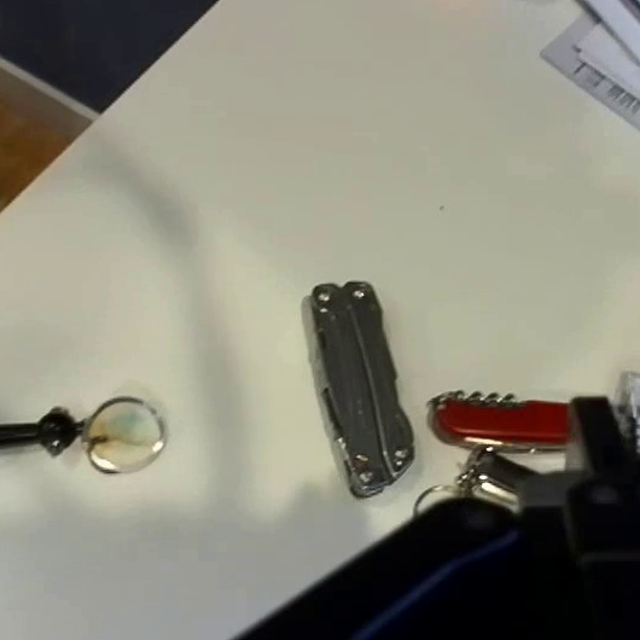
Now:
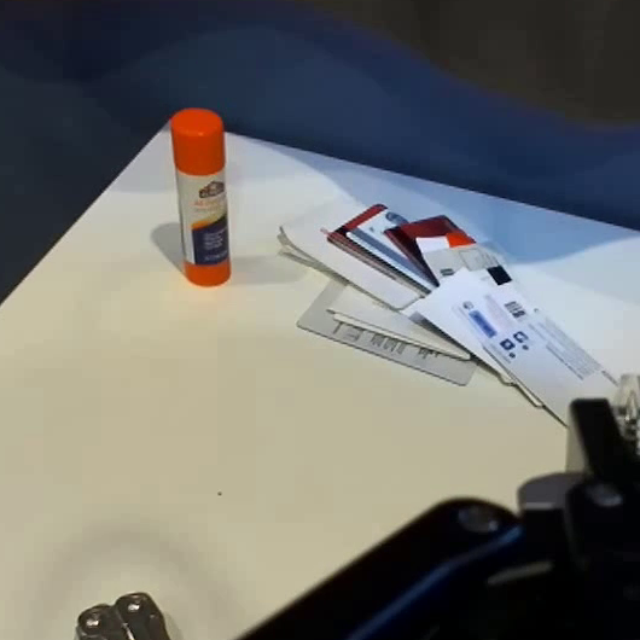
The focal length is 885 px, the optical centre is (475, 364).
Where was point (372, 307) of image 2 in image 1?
[618, 55]
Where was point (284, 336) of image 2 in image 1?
[527, 64]
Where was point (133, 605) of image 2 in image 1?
[358, 292]
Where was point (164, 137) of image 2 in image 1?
out of view
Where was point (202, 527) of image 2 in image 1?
[421, 236]
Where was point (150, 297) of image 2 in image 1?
out of view
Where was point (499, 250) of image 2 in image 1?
out of view
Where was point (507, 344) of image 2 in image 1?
out of view
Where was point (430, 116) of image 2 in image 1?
out of view
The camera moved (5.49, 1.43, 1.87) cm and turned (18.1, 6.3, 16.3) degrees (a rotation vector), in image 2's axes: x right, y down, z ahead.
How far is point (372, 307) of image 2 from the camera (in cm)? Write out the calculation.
Match in image 1: (618, 55)
Lens distortion: small
With the camera's turn undone = (618, 55) rotated by (-18.1, -6.3, -16.3) degrees = (467, 332)
Disparity in x = 467 - 372 = 95 px
Pixels from centre = 467 - 475 = -8 px
Depth = (focal length * move right - pixels from centre * move ahead) / disparity = (885 * 5.49 - (-8) * 1.87) / 95 = (4858.65 - (-14.96)) / 95 = 4873.61 / 95 = 51.3 cm
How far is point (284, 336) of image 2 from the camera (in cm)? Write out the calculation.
Match in image 1: (527, 64)
Lens distortion: small
With the camera's turn undone = (527, 64) rotated by (-18.1, -6.3, -16.3) degrees = (386, 362)
Disparity in x = 386 - 284 = 102 px
Pixels from centre = 386 - 475 = -89 px
Depth = (focal length * move right - pixels from centre * move ahead) / disparity = (885 * 5.49 - (-89) * 1.87) / 102 = (4858.65 - (-166.43)) / 102 = 5025.08 / 102 = 49.3 cm
